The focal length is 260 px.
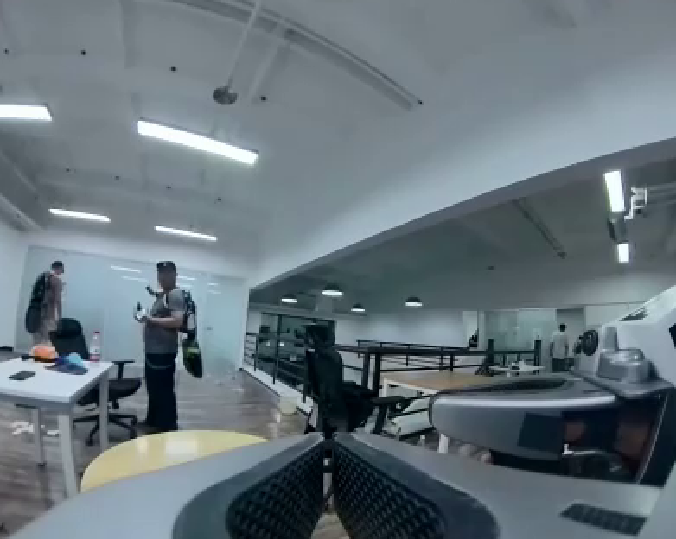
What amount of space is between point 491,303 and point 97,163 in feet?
28.626

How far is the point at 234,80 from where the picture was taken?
252.9cm

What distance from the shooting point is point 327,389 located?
5.152ft

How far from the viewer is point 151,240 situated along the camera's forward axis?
5.404m

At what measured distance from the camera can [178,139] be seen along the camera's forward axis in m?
2.254

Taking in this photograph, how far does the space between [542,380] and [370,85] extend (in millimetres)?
2862

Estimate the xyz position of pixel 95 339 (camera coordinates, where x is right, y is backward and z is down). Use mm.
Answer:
(-1511, -1219, 389)

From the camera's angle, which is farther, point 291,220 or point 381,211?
point 291,220

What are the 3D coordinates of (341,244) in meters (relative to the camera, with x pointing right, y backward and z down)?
(0.043, -3.206, -0.309)

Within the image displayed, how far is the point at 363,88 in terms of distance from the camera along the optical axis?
2.638 m

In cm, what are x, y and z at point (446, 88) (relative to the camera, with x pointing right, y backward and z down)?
(103.3, -220.9, -174.5)

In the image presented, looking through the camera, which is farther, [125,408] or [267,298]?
[267,298]

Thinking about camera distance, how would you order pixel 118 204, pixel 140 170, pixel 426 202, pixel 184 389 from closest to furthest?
pixel 426 202 → pixel 184 389 → pixel 140 170 → pixel 118 204

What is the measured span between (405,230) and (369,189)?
73.3cm

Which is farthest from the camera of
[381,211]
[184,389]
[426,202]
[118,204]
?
[118,204]

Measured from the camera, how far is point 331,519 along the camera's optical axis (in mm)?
1121

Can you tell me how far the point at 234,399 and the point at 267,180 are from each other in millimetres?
3751

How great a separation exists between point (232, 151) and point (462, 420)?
116.13 inches

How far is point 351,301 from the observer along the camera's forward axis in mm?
6937

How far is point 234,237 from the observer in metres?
6.502

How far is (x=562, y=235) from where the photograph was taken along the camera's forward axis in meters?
4.678

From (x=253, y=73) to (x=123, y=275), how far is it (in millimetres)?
5102

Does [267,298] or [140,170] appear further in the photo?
[267,298]
